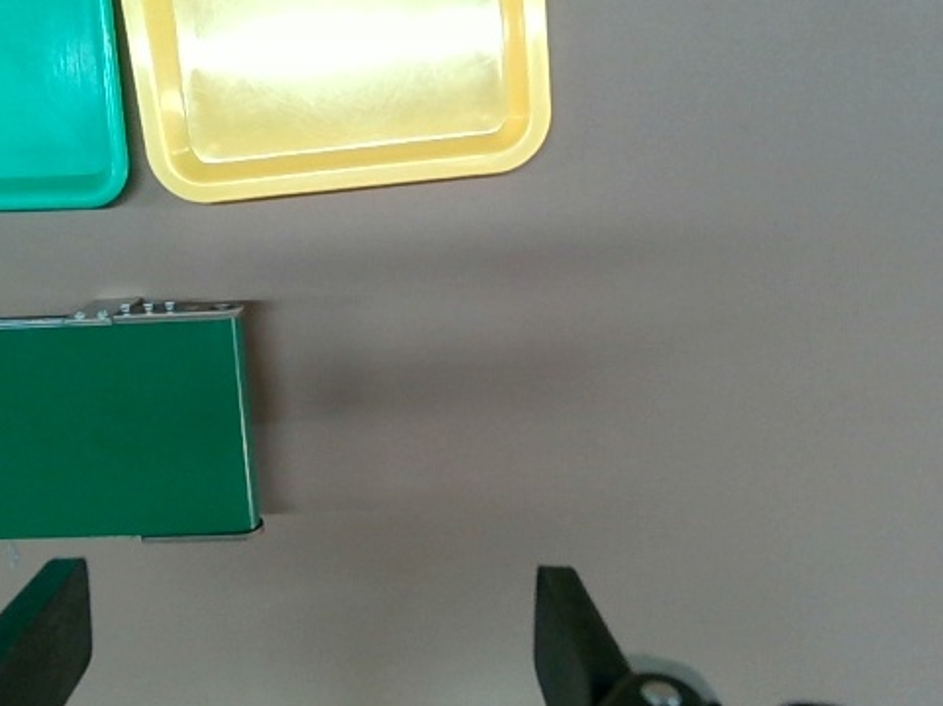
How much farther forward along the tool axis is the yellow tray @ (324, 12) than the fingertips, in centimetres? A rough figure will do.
36 centimetres
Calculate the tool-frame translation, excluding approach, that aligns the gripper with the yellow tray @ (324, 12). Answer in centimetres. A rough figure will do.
2 centimetres left, 21 centimetres up
